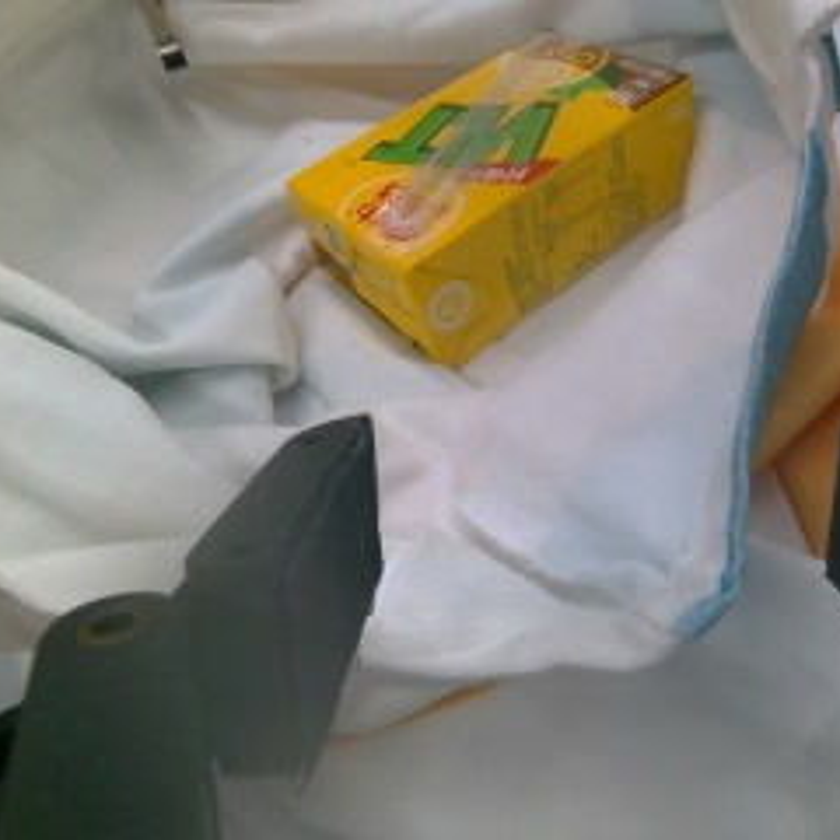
3 cm of clearance, enough for the yellow carton at (572, 134)? Write 1 for yes and 0 for no.
Answer: 0
Measure the yellow carton at (572, 134) for me, longest side. Report lengths in cm. Number only.
Answer: 11.2
What's the camera's distance to the yellow carton at (572, 134)? Report lengths in cm. Number only.
Answer: 20.9
